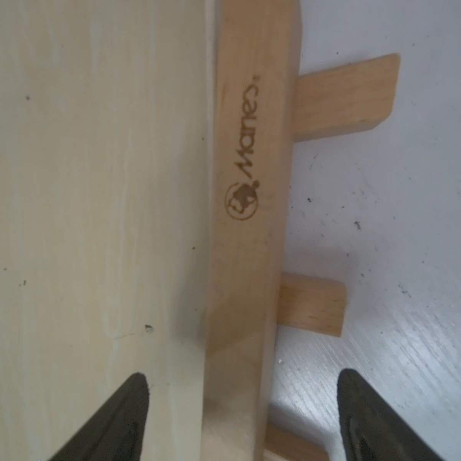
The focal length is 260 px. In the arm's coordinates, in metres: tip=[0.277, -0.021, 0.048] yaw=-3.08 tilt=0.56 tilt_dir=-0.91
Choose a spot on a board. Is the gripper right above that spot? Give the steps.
Board: at (25, 119)
Spot straight below the gripper: (253, 349)
Offset right in the picture ≈ -0.139 m
Offset up in the picture ≈ 0.118 m
Picture right, in the arm's axes = (cos(yaw), sin(yaw)) = (cos(-3.08), sin(-3.08)) = (-0.998, -0.062)
Picture up, in the arm's axes = (-sin(yaw), cos(yaw)) = (0.062, -0.998)
Move = offset right · picture right + offset up · picture up = -0.139 · (-0.998, -0.062) + 0.118 · (0.062, -0.998) = (0.146, -0.109) m
Goal = tip + move = (0.277, -0.021) + (0.146, -0.109) = (0.423, -0.130) m
Distance to move = √(0.146² + (-0.109)²) = 0.182 m
Lined up (within 0.02 m)? 0.182 ≥ 0.02, so no
